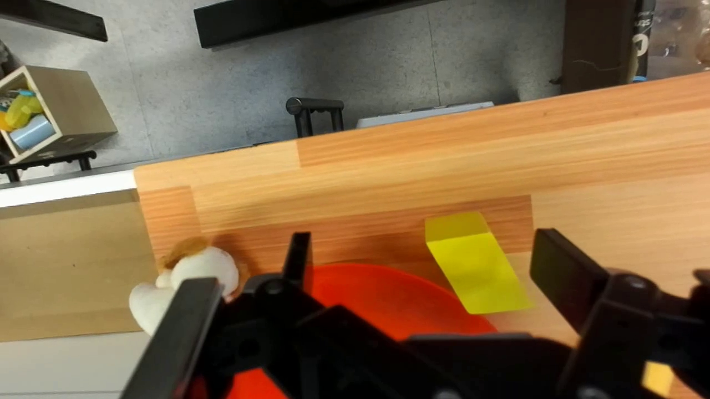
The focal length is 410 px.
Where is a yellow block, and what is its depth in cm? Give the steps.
Pixel: (464, 248)
Edges: (446, 216), (501, 311)
Size in the image = √((501 - 446)² + (311 - 216)²) = 110 px
Actual size ≈ 5.3 cm
Distance = focal length × actual size / size in the image = 410 × 5.3 / 110 = 19.8 cm
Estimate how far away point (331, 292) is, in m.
0.233
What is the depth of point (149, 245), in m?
0.362
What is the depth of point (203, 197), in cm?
24.4
